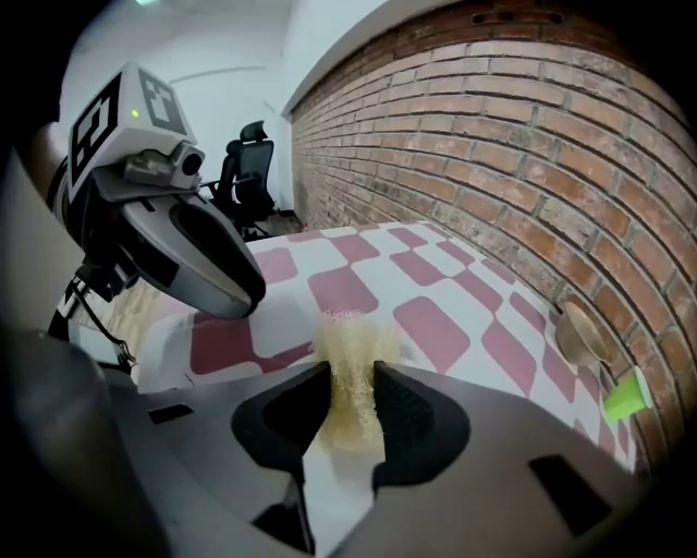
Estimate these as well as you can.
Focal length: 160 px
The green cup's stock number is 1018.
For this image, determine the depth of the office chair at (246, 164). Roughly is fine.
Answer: ~49 inches
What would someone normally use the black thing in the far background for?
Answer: It is a chair, normally used for sitting on.
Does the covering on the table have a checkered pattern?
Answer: Yes, it does
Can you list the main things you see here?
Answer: Grippers, checkered tablecloth, brick wall, chair, green cup, bowl
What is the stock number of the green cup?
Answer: 1018
